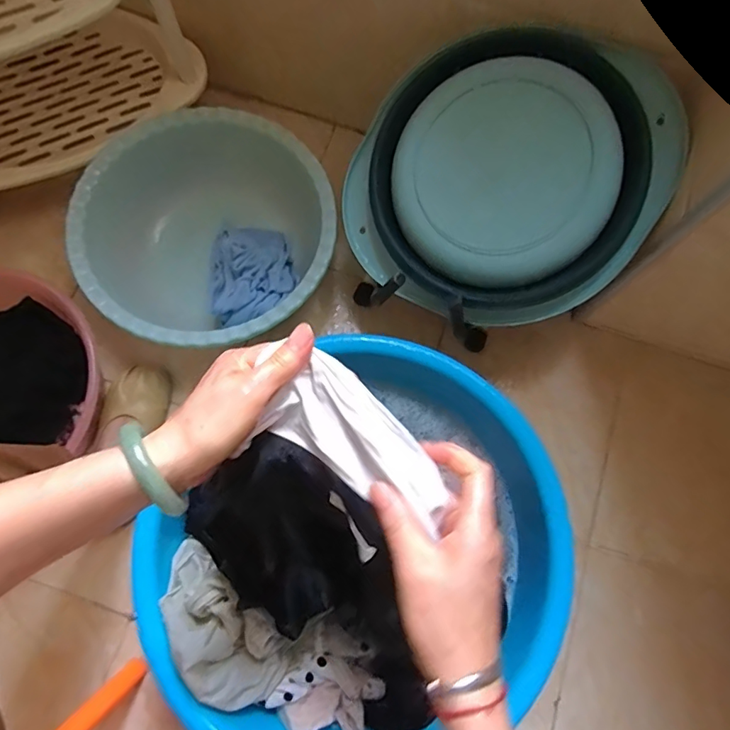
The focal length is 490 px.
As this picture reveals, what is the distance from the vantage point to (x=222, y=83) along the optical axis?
35.73 inches

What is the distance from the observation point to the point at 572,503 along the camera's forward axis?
729 millimetres

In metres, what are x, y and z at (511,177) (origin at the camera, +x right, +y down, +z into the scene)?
(0.182, -0.234, 0.616)

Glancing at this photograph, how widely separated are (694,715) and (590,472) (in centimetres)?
35.1

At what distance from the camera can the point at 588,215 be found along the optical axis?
0.591m

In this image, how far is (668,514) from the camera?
74.6 centimetres

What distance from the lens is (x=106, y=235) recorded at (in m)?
0.787

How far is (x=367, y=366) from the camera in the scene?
0.701m

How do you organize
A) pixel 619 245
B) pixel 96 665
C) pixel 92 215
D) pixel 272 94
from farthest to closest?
1. pixel 272 94
2. pixel 92 215
3. pixel 96 665
4. pixel 619 245

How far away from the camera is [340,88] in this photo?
0.885 metres

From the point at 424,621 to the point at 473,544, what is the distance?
5.1 cm

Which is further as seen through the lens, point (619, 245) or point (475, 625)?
point (619, 245)

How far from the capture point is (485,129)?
61.7 centimetres

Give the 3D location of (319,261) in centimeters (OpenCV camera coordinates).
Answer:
(-6.5, -14.8, 70.2)

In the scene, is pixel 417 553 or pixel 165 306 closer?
pixel 417 553

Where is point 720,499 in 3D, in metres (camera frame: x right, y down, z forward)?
(0.533, 0.201, 0.741)

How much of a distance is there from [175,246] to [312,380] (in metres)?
0.596

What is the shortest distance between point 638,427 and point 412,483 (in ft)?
1.984

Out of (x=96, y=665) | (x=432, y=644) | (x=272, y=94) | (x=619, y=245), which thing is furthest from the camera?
(x=272, y=94)

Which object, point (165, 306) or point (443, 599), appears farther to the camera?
point (165, 306)

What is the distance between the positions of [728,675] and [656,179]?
68.5 cm

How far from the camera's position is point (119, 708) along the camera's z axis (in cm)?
66.5

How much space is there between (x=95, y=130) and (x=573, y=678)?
109.7 cm
